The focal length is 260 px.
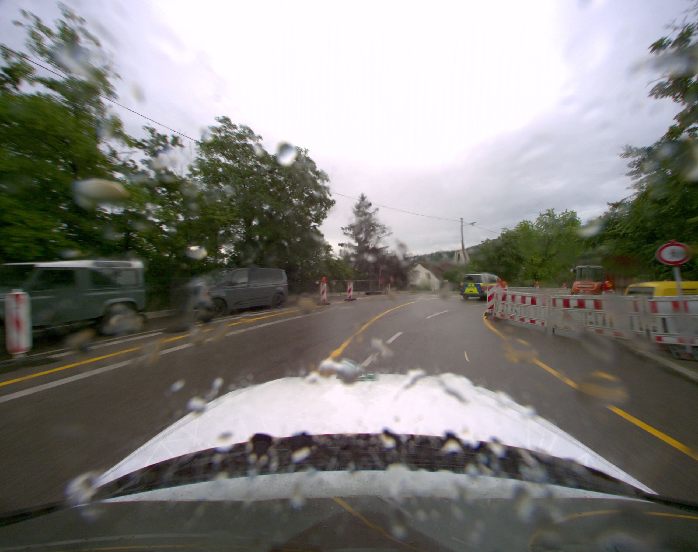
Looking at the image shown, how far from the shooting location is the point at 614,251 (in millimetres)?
13621

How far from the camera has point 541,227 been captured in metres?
46.5

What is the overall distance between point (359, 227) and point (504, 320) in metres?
26.6

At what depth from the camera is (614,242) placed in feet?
45.2

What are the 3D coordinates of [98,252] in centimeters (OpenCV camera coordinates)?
(-977, -83, 997)

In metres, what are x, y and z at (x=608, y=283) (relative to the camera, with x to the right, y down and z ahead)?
(13.68, 0.47, 14.04)

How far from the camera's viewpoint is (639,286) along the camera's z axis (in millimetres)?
6726

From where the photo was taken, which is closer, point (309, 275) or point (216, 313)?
point (216, 313)

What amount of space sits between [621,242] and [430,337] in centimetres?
1209

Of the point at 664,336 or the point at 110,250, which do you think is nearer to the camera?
the point at 664,336

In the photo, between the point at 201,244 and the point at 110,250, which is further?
the point at 201,244

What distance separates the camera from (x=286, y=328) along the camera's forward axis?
7818 millimetres

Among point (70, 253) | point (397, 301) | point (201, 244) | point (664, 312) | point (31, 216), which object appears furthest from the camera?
point (397, 301)

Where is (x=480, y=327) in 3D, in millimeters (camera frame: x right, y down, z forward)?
(3988, 1629, 8207)

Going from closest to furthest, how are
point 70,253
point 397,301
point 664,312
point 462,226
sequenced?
point 664,312 < point 70,253 < point 397,301 < point 462,226

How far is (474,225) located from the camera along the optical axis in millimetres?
33133

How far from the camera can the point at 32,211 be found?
8.03 meters

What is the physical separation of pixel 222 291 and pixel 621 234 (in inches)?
611

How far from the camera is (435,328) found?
307 inches

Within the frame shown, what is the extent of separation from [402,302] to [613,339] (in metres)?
10.2

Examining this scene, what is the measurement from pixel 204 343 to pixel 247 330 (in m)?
1.48

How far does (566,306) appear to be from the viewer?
732 centimetres

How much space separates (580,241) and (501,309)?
7017 millimetres
